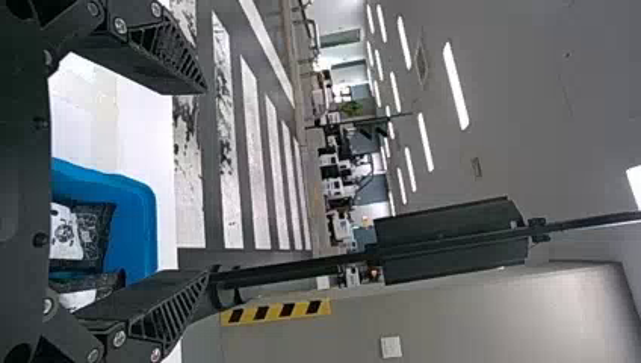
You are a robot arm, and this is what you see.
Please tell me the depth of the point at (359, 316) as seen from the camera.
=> 2.24 meters
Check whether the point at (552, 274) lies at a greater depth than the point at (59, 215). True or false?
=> True
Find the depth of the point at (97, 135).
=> 0.48 meters
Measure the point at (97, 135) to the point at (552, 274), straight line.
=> 2.58 meters
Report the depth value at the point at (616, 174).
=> 2.04 meters
